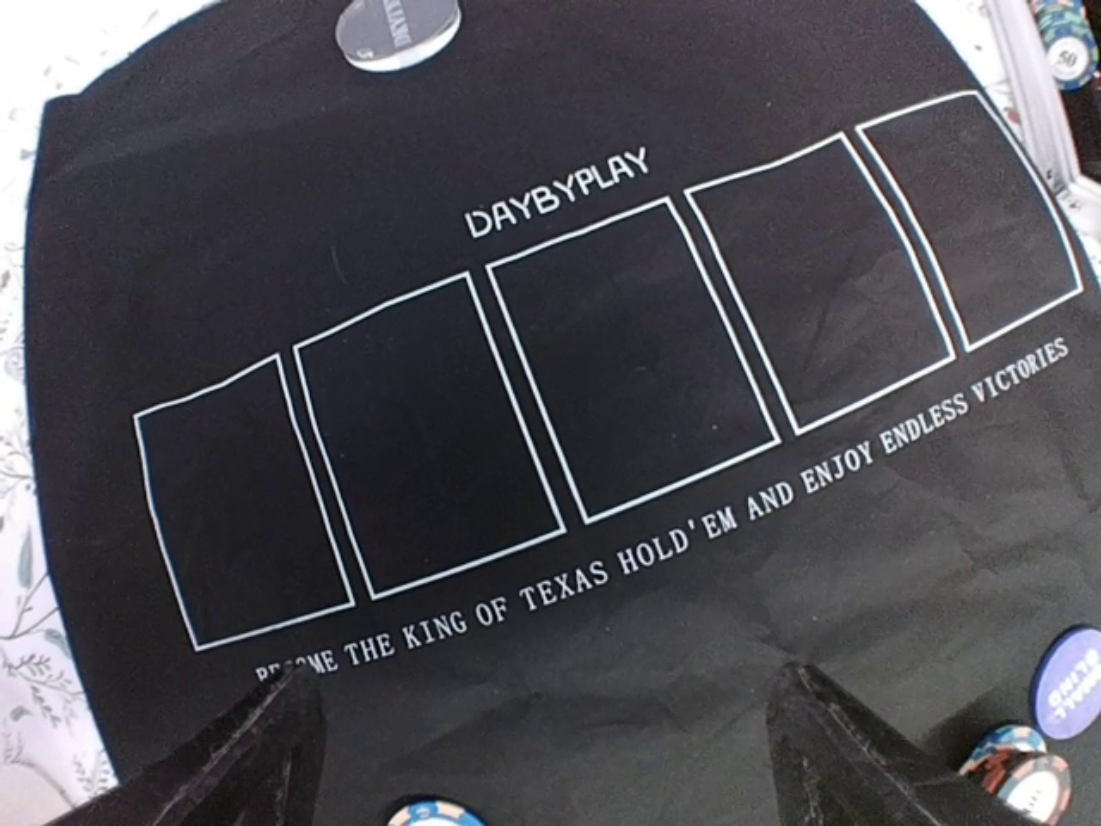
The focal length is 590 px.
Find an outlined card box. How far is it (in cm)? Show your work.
Position in the image: (604, 362)
Edge pixels: (583, 230), (684, 486)
Apparent size = sqrt((684 - 583)**2 + (486 - 230)**2) = 275 px
True size ~ 9.5 cm
Distance from the camera = focal length * true size / apparent size = 590 * 9.5 / 275 = 20.4 cm
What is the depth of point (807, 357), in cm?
18.5
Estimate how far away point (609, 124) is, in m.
0.208
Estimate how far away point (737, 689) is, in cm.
16.8
